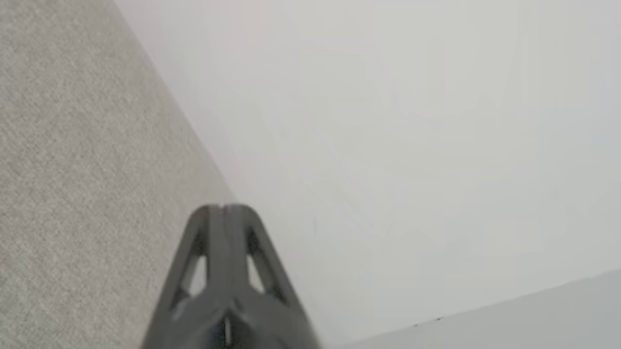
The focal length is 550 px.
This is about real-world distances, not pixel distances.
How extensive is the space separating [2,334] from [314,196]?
554 millimetres

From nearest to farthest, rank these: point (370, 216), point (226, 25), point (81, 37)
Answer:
point (81, 37) → point (226, 25) → point (370, 216)

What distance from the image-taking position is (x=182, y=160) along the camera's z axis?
1.297 ft

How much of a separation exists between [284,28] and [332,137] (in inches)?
5.94

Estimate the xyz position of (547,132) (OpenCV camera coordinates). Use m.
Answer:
(0.267, -0.051, 0.676)

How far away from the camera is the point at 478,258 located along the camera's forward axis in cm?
80.4

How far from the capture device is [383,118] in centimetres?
66.3

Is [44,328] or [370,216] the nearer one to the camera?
[44,328]

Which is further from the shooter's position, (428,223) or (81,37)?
(428,223)

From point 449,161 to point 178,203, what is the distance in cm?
42.7

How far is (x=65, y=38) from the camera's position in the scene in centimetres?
30.0

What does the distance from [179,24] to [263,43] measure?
9.4 centimetres

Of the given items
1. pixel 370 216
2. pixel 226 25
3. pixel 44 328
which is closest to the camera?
pixel 44 328

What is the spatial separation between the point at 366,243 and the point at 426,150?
0.167 m

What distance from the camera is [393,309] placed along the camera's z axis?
867 millimetres

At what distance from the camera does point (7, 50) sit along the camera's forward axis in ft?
0.796

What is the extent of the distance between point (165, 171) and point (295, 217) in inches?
15.87

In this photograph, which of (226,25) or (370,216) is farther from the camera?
(370,216)

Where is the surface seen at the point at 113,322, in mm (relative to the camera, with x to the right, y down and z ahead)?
(-90, 68, 249)

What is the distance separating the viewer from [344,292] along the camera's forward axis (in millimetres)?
845

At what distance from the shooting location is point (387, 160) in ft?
2.296

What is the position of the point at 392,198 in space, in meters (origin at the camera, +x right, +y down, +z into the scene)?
(0.101, 0.029, 0.737)

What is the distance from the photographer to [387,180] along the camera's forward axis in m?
0.718
